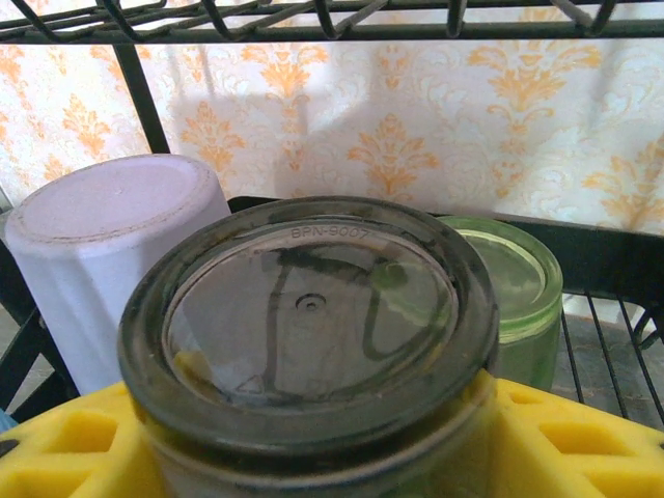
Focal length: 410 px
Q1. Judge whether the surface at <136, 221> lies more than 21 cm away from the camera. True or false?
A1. false

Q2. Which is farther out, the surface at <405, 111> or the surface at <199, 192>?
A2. the surface at <405, 111>

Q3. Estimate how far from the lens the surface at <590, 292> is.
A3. ~24.9 cm

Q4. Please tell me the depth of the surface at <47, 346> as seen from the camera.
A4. ~15.6 cm

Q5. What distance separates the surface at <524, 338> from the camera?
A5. ~12.9 cm

